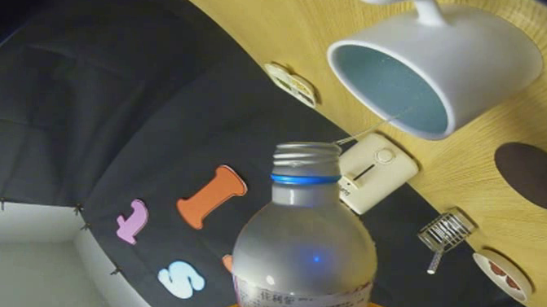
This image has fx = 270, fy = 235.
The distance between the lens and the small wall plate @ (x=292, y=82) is 590 millimetres.
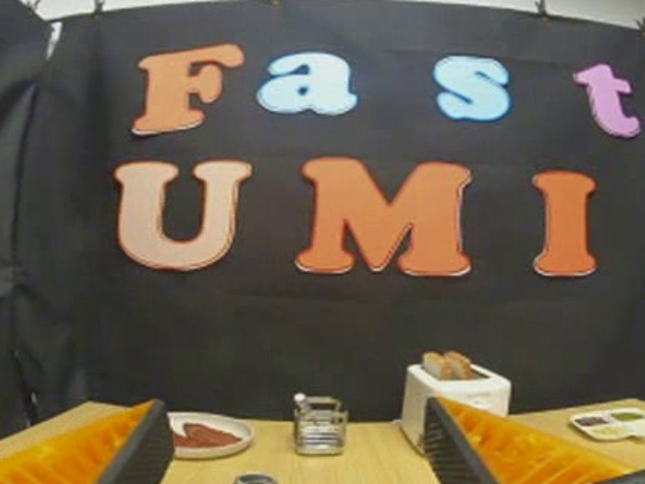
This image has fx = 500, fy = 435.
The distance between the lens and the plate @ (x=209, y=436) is 788 millimetres.
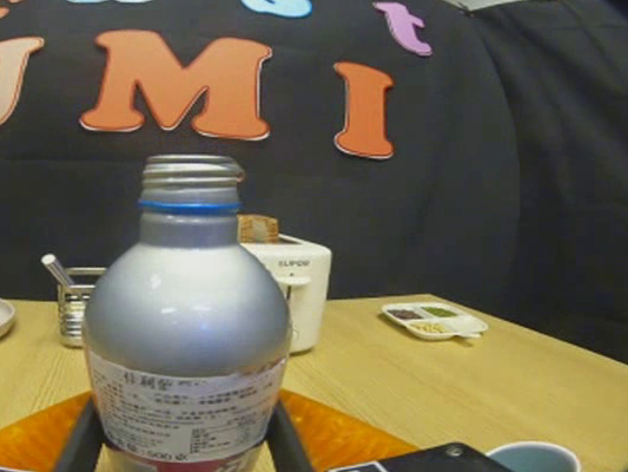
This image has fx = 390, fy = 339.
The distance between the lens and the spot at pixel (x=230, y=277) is 101 millimetres.
